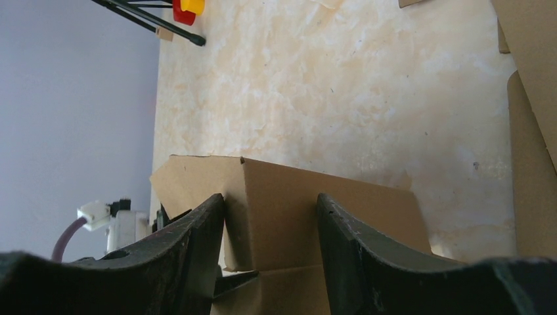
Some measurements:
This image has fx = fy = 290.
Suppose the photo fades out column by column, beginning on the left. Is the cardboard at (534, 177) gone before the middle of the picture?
no
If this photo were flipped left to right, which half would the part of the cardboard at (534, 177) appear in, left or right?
left
